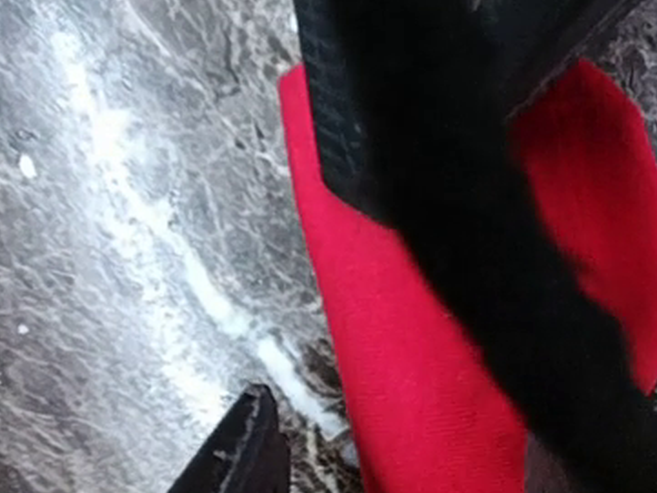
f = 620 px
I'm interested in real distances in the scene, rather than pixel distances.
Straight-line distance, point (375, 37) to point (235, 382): 7.1 cm.
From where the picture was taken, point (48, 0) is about 12.2 cm away.
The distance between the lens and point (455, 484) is 9.3 cm.
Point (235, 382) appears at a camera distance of 12.0 cm.
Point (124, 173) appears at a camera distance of 12.1 cm.
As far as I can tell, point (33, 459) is 12.2 cm from the camera.
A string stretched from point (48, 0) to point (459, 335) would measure 11.1 cm.
